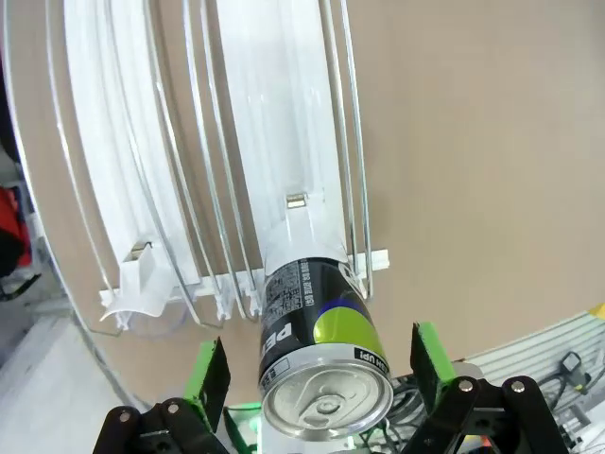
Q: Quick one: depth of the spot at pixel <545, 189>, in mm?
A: 258 millimetres
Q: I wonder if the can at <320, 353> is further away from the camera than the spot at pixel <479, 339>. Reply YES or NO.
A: NO
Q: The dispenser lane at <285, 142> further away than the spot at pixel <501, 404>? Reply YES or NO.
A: YES
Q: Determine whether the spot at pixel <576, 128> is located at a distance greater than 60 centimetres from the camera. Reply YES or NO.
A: NO
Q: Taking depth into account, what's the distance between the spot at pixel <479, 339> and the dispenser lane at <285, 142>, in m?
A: 0.281 metres
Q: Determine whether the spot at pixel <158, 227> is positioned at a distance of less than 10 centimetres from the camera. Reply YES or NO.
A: NO
